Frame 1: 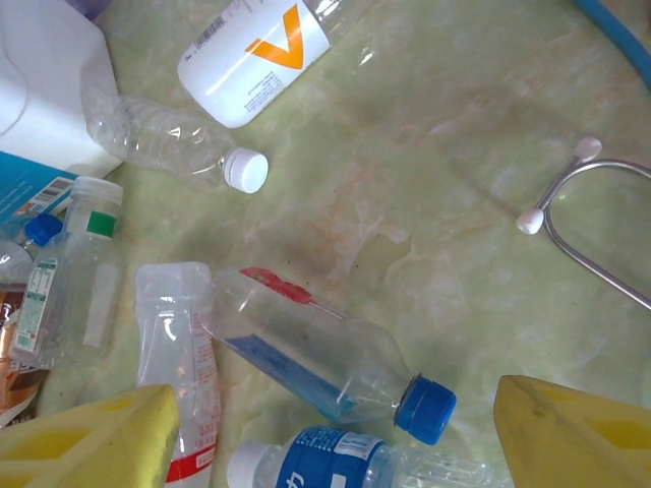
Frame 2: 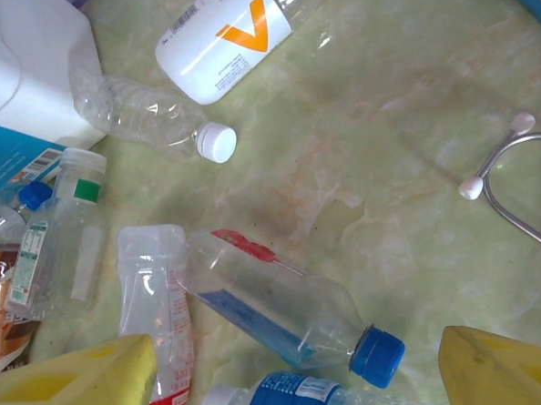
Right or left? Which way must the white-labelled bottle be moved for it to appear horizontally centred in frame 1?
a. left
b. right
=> b
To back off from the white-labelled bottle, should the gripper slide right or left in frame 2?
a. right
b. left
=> a
